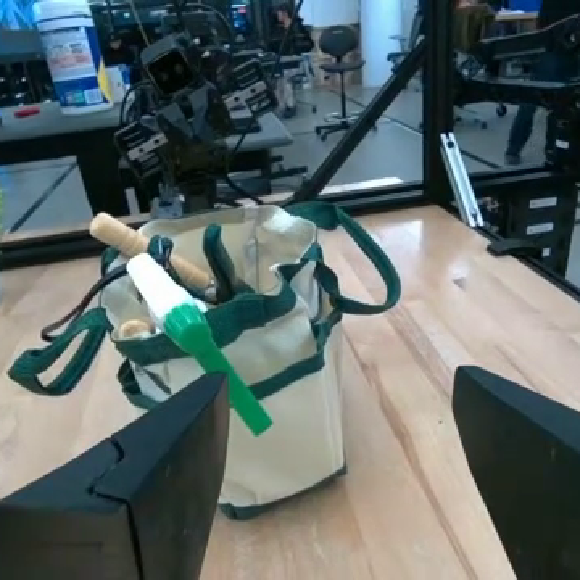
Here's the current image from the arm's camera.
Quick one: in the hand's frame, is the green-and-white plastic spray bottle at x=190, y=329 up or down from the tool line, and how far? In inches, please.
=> Shift 1.0 inches down.
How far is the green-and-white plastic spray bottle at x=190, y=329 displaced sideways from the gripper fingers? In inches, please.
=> About 1.9 inches left.
